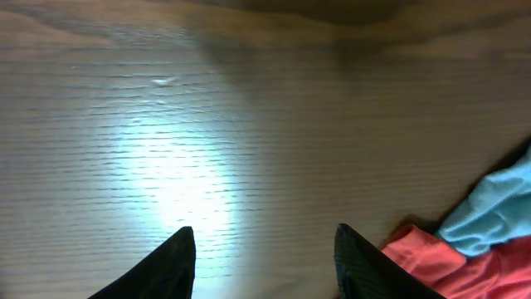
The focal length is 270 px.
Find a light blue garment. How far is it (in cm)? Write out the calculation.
Pixel: (489, 220)
Endpoints: (478, 183), (513, 237)
Size in pixels = √((513 − 478)² + (237 − 183)²) = 64 px
Physical size ≈ 4.8 cm
Depth = focal length × physical size / size in pixels = 270 × 4.8 / 64 = 20.2 cm
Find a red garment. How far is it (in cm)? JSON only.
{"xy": [493, 276], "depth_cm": 20.5}
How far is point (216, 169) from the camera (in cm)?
16.5
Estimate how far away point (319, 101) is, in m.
0.154
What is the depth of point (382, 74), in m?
0.152
